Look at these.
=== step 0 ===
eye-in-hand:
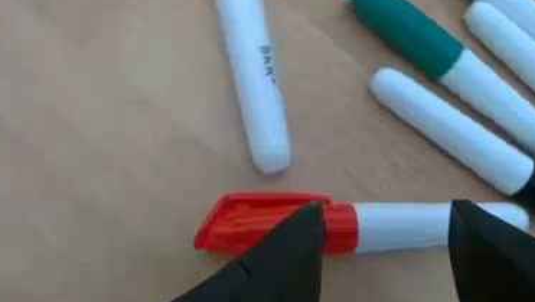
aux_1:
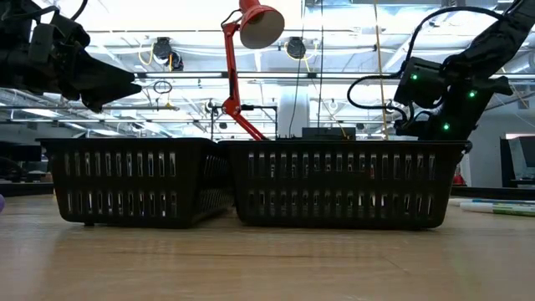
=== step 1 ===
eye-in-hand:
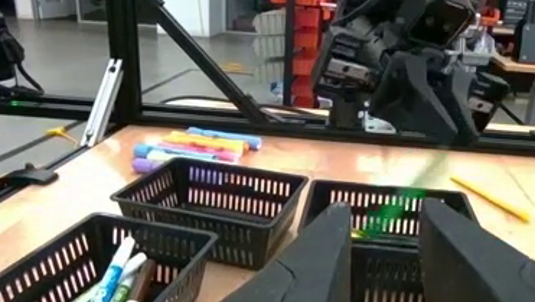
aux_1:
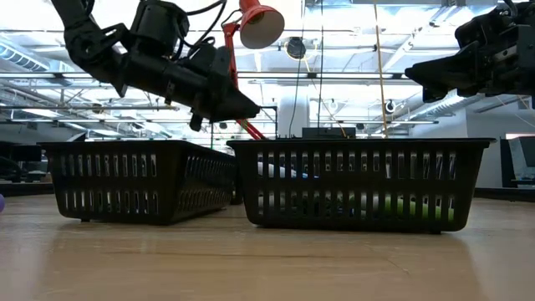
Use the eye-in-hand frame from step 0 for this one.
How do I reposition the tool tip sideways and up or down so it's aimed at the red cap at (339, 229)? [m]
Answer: To aim the arm at the red cap at (339, 229), jog it 0.01m left and 0.01m down.
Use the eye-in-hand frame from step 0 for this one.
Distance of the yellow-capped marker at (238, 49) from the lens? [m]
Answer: Relative to the camera, the yellow-capped marker at (238, 49) sits at a depth of 0.13m.
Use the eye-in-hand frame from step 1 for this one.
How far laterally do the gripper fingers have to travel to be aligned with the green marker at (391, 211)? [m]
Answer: To be in line with the green marker at (391, 211), the fingertips should slide 0.04m right.
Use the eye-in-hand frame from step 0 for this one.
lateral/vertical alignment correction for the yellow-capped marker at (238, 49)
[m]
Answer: To line the gripper up with the yellow-capped marker at (238, 49), it should move 0.04m left and 0.03m up.
